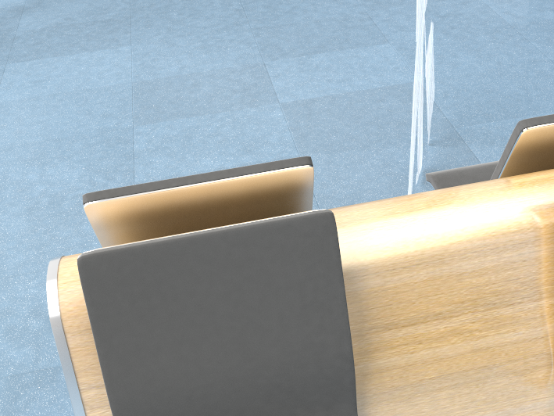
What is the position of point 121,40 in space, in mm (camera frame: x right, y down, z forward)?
(-961, -1037, 4305)

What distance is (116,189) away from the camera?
1449mm

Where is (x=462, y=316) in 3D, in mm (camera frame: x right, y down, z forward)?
(405, 236, 1501)

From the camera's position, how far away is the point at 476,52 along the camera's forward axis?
12.4 ft

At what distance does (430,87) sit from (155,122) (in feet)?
4.50

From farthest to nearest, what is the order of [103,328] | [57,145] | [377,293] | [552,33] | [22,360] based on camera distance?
[552,33] → [57,145] → [22,360] → [377,293] → [103,328]

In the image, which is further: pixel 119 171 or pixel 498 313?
pixel 119 171

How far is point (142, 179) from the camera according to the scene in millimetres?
3070

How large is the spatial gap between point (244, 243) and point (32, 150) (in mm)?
2333

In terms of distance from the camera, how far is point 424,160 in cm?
300

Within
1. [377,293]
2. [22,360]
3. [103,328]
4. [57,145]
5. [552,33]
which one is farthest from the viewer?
[552,33]

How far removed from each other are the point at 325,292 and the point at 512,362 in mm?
508

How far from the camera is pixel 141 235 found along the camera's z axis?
1583mm

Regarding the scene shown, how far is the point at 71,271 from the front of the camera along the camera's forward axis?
4.65ft

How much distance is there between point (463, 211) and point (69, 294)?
2.73ft

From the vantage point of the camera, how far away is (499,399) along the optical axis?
1.58 metres

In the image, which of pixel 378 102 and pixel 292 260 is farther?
pixel 378 102

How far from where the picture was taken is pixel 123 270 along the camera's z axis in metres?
1.30

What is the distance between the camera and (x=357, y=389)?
59.7 inches

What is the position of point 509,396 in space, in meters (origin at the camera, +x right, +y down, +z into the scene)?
(0.53, 0.43, 1.58)

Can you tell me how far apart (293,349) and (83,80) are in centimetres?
293

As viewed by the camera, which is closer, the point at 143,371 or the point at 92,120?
the point at 143,371

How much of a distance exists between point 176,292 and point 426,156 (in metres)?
1.94
